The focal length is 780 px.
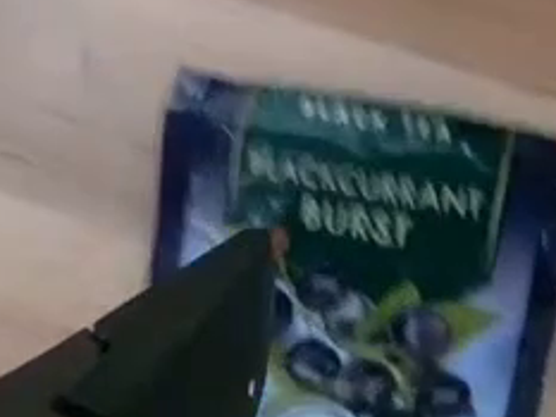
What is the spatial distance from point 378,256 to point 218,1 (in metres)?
0.05

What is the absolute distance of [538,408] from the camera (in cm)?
11.4

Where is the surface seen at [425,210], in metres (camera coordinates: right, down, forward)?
(0.022, 0.000, 0.112)

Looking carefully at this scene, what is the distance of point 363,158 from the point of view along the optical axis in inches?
4.47

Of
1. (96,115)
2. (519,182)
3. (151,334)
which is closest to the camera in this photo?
(151,334)

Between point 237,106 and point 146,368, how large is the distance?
0.06 m

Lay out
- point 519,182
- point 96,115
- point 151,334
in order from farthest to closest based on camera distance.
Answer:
1. point 96,115
2. point 519,182
3. point 151,334

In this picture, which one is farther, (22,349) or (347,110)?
(22,349)

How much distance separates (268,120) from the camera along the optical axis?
11.8cm

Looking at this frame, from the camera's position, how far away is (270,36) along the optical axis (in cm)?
11.7

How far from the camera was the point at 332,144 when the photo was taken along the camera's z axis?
0.12 metres

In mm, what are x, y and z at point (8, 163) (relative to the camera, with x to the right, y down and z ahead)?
(-44, -8, 136)

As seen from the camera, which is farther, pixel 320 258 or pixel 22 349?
pixel 22 349

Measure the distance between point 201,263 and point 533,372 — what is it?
52 mm

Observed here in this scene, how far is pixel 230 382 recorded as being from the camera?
8.9 centimetres

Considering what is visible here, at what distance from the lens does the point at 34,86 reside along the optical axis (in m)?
0.13

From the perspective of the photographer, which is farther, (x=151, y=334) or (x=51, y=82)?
(x=51, y=82)

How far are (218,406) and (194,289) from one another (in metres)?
0.01

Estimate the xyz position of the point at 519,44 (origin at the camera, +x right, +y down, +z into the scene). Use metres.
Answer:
(0.035, -0.024, 0.106)

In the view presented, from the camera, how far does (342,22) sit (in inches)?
4.47

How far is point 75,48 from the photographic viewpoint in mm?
128

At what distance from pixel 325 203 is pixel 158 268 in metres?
0.03

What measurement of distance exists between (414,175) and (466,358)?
0.03m
